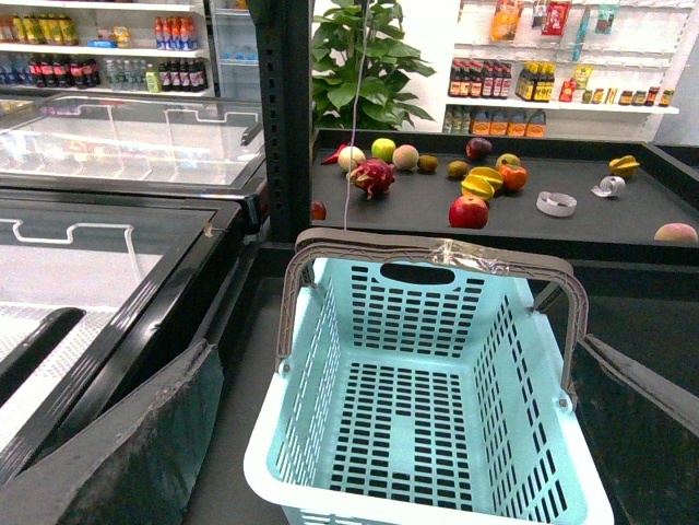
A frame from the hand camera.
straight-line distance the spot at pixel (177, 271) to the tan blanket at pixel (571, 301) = not visible
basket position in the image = (251, 457)
